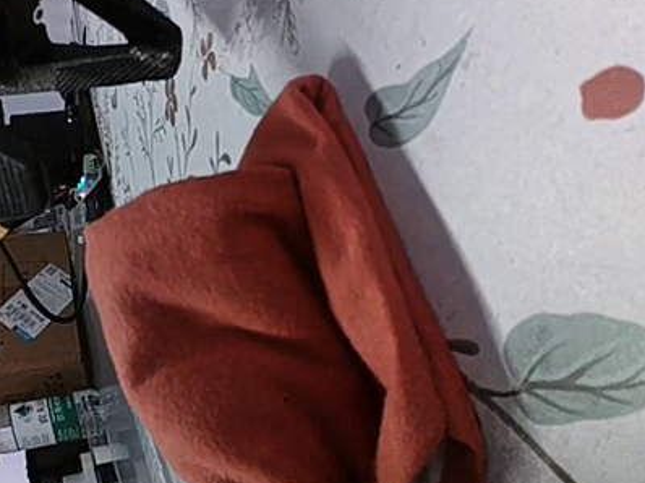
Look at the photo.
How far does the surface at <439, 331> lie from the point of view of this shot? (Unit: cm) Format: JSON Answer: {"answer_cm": 7.9}
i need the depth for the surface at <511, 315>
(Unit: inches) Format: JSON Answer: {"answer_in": 2.7}
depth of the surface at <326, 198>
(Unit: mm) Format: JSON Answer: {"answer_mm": 86}
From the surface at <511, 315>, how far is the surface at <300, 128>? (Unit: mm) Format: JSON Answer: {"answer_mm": 47}
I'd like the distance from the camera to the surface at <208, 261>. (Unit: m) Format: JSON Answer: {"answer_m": 0.083}
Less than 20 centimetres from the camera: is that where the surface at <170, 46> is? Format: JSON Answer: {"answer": true}
